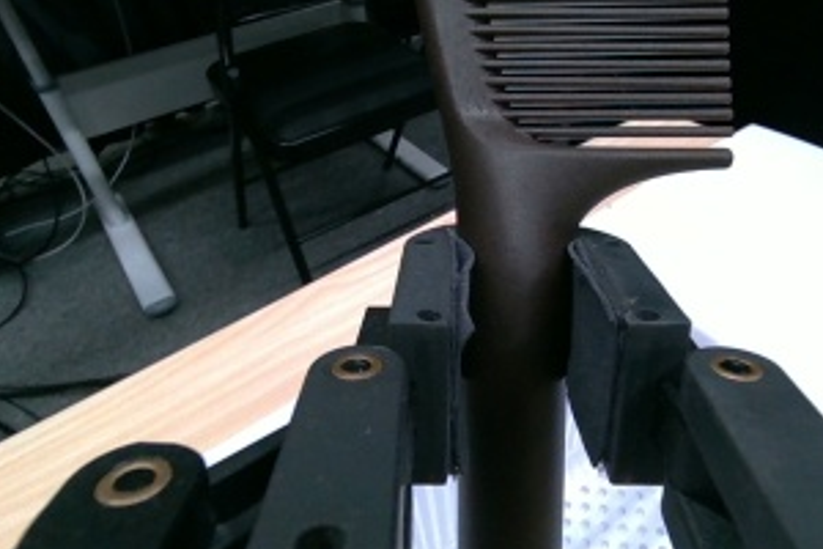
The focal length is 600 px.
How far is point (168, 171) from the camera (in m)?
1.737
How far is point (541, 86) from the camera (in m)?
0.103
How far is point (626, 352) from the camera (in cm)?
7.9
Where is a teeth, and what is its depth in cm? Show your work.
Pixel: (602, 48)
Opposite edges: (475, 48), (725, 40)
Apparent size = sqrt((725 - 475)**2 + (48 - 40)**2) = 250 px
Real size ~ 4.3 cm
Distance = focal length * real size / apparent size = 600 * 4.3 / 250 = 10.3 cm
